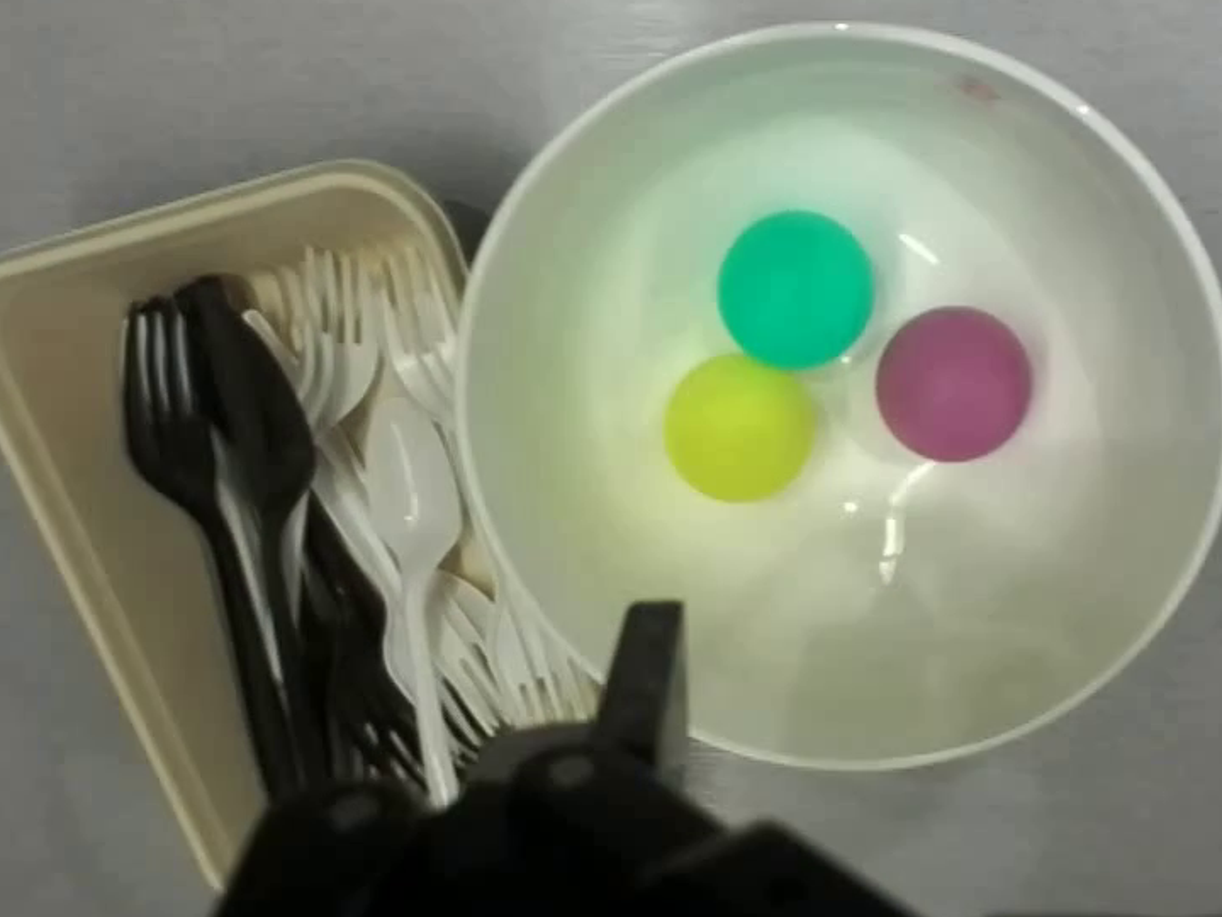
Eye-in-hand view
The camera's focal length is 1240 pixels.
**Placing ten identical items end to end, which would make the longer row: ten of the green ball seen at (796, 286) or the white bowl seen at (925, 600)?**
The white bowl.

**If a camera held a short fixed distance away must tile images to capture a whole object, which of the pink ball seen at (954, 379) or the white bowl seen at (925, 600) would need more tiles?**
The white bowl.

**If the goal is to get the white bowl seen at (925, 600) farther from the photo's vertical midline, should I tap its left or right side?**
Left.

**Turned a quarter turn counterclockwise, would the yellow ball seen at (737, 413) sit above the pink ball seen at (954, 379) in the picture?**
No.

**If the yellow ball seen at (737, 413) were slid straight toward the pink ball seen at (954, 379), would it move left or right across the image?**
Right.

